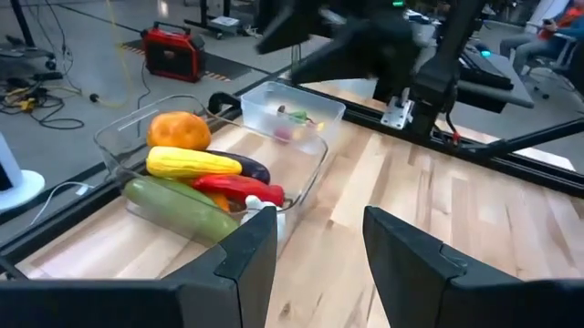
Query: i need the depth for the green cucumber at (178, 211)
Measure in centimeters.
Result: 36.2 cm.
Query: How far does the spot at (44, 113) lie from the point of view of this shot? Measure in centimeters.
Result: 213.4 cm.
Query: Tell me the distance from the viewpoint to the purple eggplant at (248, 169). Measure in centimeters.
Result: 43.5 cm.
Query: Say the depth of the orange fruit at (179, 130). Measure in centimeters.
Result: 40.7 cm.
Query: What distance separates the spot at (152, 220) from the camera? Measure in centimeters.
Result: 38.5 cm.
Query: Between the spot at (130, 243) and the spot at (121, 63), which is nearer the lens?
Result: The spot at (130, 243).
Query: The spot at (9, 195) — depth? Measure in centimeters.
Result: 143.4 cm.
